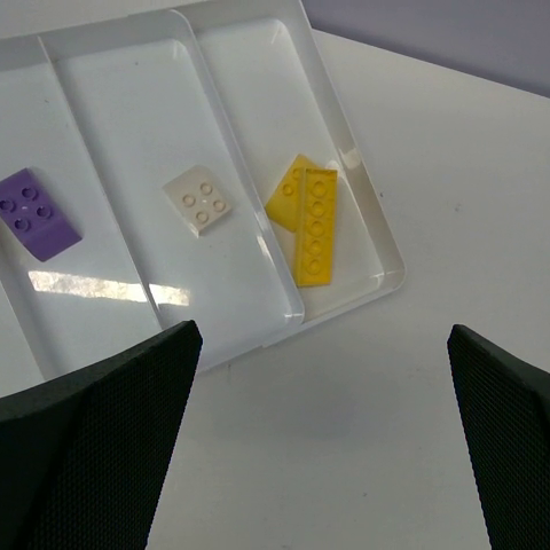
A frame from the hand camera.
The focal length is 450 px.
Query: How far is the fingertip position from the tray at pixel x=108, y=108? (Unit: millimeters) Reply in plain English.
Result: That's about 303mm.
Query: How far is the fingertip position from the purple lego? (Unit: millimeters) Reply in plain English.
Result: That's about 282mm.
